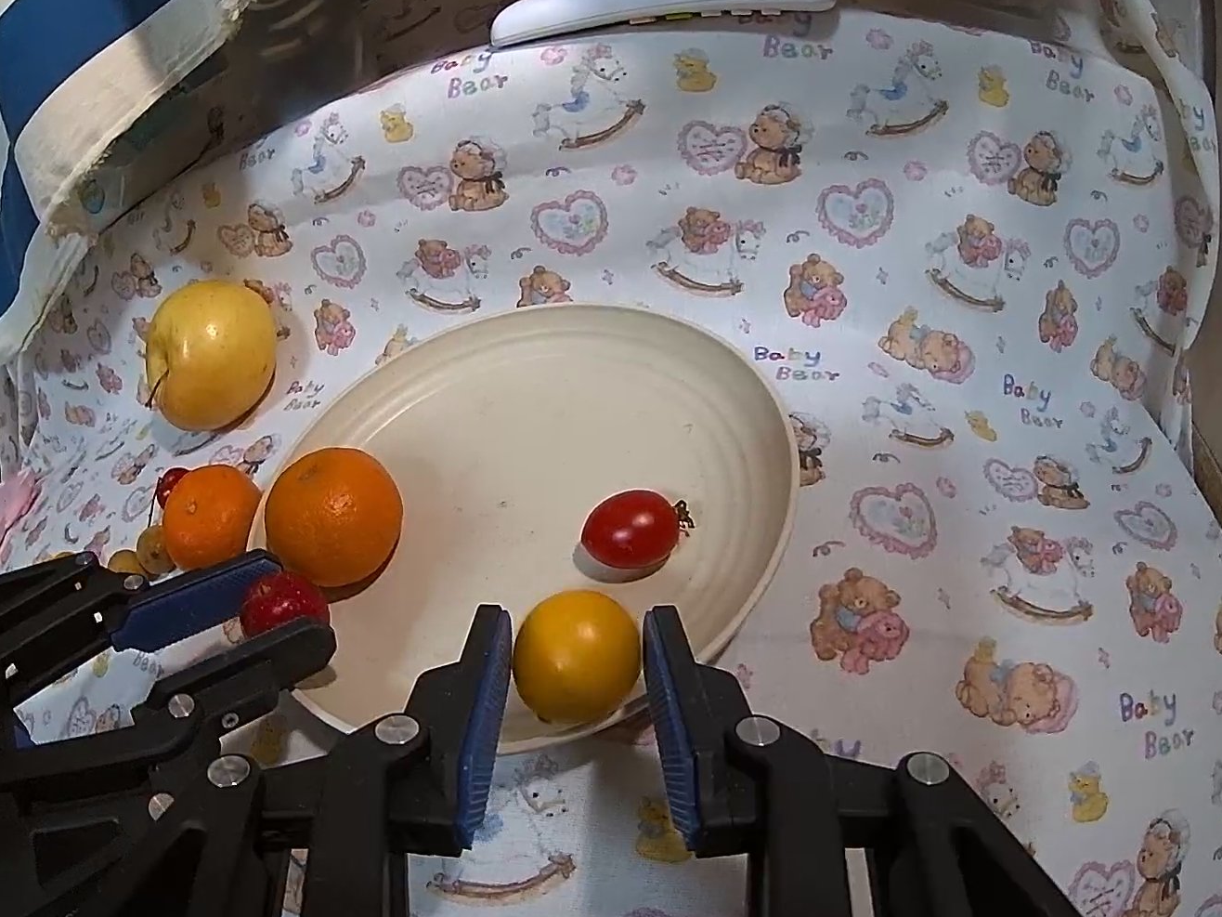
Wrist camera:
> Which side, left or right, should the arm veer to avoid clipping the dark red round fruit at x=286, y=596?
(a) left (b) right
b
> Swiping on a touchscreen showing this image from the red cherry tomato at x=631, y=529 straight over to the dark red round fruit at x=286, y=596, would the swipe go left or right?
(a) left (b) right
a
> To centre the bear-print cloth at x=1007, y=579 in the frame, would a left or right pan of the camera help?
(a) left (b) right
b
